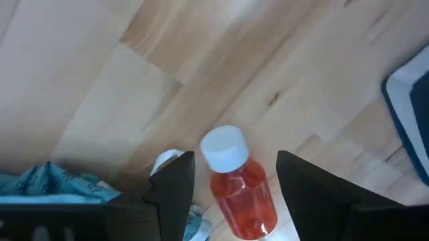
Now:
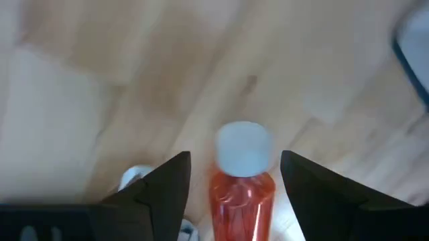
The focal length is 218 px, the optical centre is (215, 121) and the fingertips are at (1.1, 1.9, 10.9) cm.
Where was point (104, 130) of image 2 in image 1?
[154, 118]
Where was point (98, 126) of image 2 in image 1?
[153, 113]
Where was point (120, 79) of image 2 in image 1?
[181, 78]
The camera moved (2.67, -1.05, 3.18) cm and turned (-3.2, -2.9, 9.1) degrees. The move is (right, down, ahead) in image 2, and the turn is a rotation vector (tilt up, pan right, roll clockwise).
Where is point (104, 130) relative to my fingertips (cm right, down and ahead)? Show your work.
In image 1: (154, 118)
Lens distortion: small
With the camera's turn undone = (154, 118) rotated by (3.2, 2.9, -9.1) degrees = (165, 115)
Parallax in x = 165 - 104 = 61 px
Pixels from centre = 165 - 215 = -50 px
Depth = (focal length * move right - pixels from centre * move ahead) / parallax = (218 * 2.67 - (-50) * 3.18) / 61 = (582.06 - (-159)) / 61 = 741.06 / 61 = 12.1 cm
Right of the camera = (x - centre x) * depth / focal length = (104 - 215) * 12.1 / 218 = -6.2 cm
Down from the camera = (y - centre y) * depth / focal length = (130 - 121) * 12.1 / 218 = 0.5 cm
From the fingertips = (right, down, depth) - fingertips = (-6.2, 0.5, 12.1) - (1.1, 1.9, 10.9) = (-7.3, -1.4, 1.2) cm
Between the fingers? no
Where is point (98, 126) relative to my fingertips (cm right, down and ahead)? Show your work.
In image 1: (153, 113)
Lens distortion: small
With the camera's turn undone = (153, 113) rotated by (3.2, 2.9, -9.1) degrees = (163, 110)
Parallax in x = 163 - 98 = 65 px
Pixels from centre = 163 - 215 = -52 px
Depth = (focal length * move right - pixels from centre * move ahead) / parallax = (218 * 2.67 - (-52) * 3.18) / 65 = (582.06 - (-165.36)) / 65 = 747.42 / 65 = 11.5 cm
Right of the camera = (x - centre x) * depth / focal length = (98 - 215) * 11.5 / 218 = -6.2 cm
Down from the camera = (y - centre y) * depth / focal length = (126 - 121) * 11.5 / 218 = 0.3 cm
From the fingertips = (right, down, depth) - fingertips = (-6.2, 0.3, 11.5) - (1.1, 1.9, 10.9) = (-7.3, -1.6, 0.6) cm
Between the fingers? no
